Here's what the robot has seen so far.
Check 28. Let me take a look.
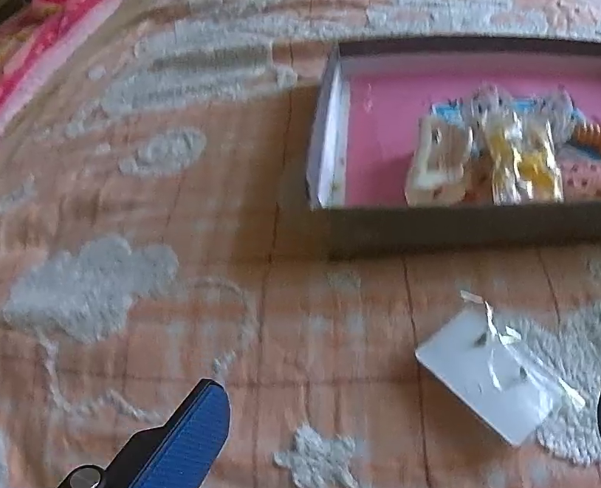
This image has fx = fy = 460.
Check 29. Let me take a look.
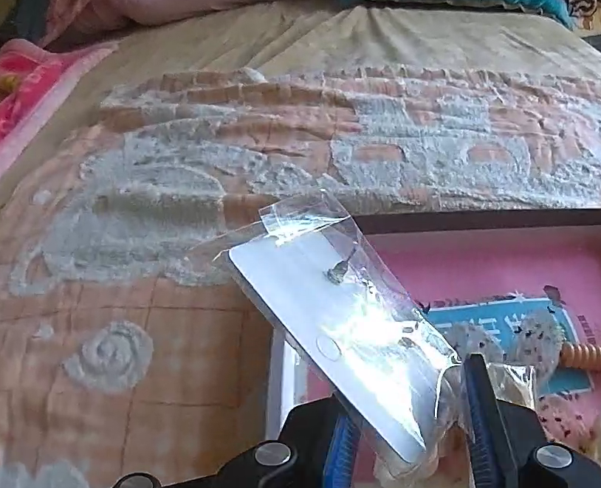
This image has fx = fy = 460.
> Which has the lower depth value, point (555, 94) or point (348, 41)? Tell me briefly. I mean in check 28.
Looks like point (555, 94).
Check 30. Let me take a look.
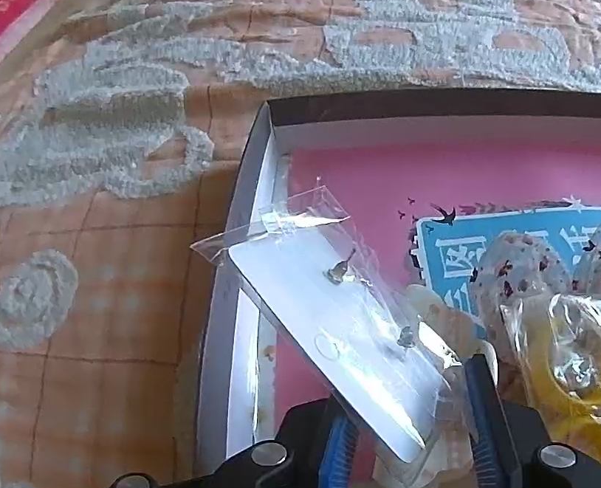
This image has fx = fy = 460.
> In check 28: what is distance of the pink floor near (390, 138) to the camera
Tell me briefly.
Approximately 32.3 centimeters.
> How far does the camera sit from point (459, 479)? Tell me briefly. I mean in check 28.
16.6 centimeters.
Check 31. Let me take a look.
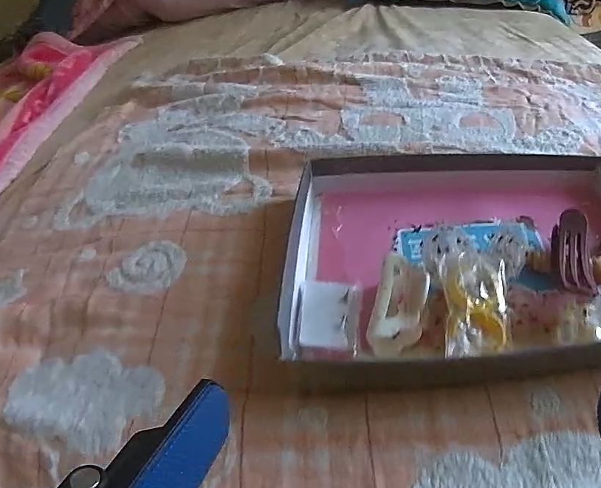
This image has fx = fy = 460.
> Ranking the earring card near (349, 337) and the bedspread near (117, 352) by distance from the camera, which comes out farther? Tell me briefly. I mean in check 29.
The bedspread.
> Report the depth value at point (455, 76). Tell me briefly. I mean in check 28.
About 37.1 centimeters.
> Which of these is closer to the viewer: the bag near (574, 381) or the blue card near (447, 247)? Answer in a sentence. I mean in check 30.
The bag is closer.
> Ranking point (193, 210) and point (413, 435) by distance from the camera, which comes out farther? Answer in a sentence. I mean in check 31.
Point (193, 210) is farther.
